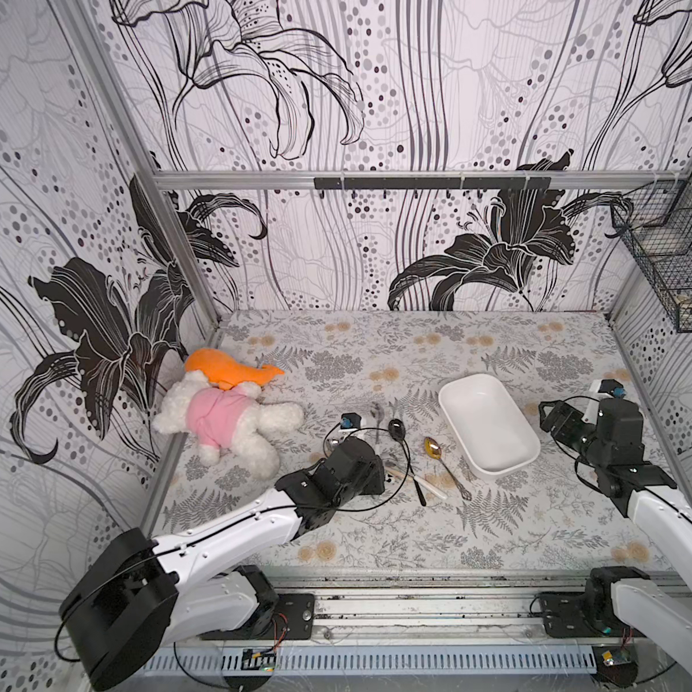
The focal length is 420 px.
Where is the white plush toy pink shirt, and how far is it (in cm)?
(217, 402), 93.6 cm
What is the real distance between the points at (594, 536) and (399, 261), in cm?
78.6
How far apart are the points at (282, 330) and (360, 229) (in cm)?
36.8
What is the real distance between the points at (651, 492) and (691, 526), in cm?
6.1
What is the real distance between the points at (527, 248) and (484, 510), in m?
0.673
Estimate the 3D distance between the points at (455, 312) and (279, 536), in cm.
85.3
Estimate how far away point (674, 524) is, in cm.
52.1
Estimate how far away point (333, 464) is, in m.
0.642
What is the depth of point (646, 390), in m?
1.123
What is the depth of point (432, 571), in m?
0.817
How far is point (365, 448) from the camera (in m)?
0.668
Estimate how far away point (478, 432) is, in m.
0.969
